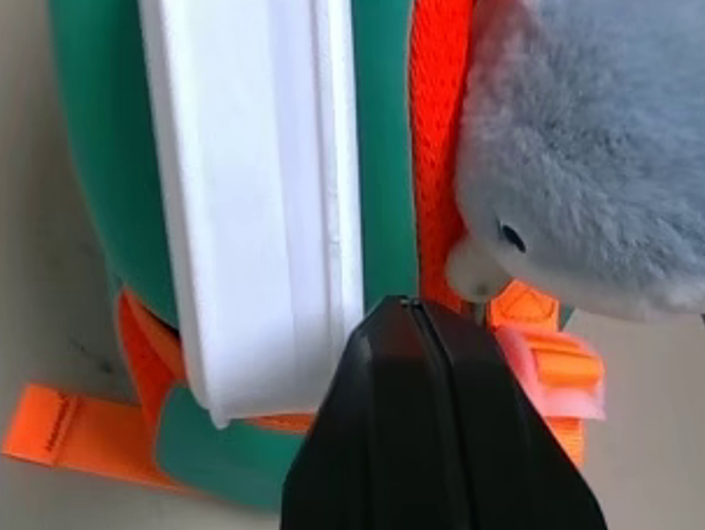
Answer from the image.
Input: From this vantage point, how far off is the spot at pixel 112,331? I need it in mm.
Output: 318
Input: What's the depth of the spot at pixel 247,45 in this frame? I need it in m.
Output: 0.125
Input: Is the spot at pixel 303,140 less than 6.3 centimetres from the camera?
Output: No
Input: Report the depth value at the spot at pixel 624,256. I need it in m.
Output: 0.128
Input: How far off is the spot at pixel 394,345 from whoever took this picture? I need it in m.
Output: 0.111
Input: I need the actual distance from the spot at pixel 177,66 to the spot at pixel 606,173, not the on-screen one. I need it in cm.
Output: 6.0
